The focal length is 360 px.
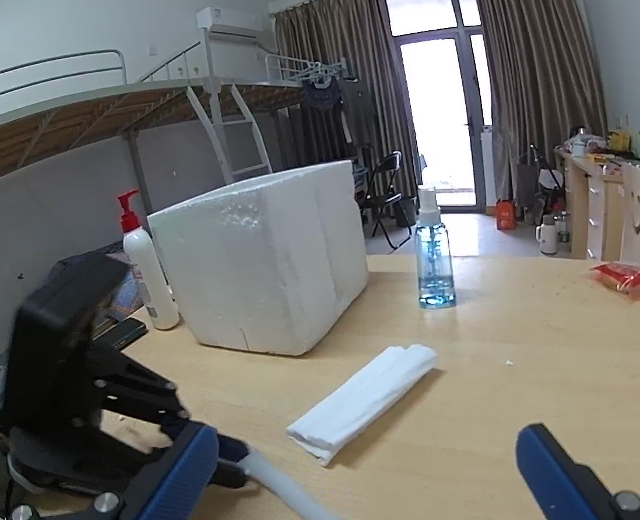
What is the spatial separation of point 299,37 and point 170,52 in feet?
5.29

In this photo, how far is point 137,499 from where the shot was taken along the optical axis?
0.06 meters

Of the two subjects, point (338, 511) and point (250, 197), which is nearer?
point (338, 511)

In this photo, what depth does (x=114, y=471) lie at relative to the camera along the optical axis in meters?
0.14

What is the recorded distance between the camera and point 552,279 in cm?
36.6

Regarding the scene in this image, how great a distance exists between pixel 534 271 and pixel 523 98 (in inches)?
127.55

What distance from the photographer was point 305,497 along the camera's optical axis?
17.3cm

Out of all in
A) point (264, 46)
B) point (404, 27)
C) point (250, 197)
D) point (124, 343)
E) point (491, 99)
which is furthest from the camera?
point (264, 46)

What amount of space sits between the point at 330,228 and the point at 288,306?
3.90 inches

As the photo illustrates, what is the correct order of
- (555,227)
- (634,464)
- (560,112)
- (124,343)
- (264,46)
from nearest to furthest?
1. (634,464)
2. (124,343)
3. (555,227)
4. (560,112)
5. (264,46)

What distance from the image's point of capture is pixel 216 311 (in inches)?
14.04

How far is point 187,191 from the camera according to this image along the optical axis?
9.751ft

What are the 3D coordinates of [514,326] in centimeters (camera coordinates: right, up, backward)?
(18.2, -5.8, -29.6)

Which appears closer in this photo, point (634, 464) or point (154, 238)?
point (634, 464)

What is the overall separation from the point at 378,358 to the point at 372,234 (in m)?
3.12

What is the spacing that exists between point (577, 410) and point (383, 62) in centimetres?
389.6

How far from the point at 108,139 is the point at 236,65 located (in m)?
1.72

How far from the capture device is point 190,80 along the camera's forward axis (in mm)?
1756

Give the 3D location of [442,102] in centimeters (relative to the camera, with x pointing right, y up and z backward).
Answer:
(120.7, 170.6, -336.2)

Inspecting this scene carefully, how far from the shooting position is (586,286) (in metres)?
0.33

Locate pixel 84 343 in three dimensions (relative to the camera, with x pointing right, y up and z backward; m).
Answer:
(-0.143, -0.041, -0.176)

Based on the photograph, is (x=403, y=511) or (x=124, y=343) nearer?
(x=403, y=511)

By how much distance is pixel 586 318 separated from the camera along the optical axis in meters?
0.28
